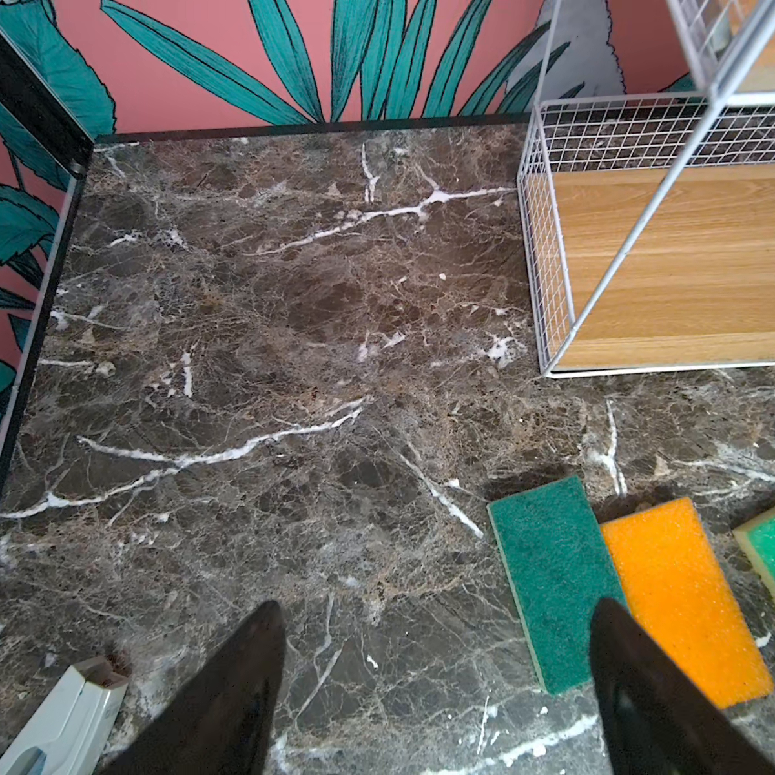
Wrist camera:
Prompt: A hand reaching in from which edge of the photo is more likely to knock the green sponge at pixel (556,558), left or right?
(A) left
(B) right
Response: (B) right

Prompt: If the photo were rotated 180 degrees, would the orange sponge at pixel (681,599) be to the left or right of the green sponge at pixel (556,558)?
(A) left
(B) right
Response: (A) left

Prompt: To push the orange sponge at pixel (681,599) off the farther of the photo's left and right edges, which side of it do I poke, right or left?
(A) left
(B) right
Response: (B) right

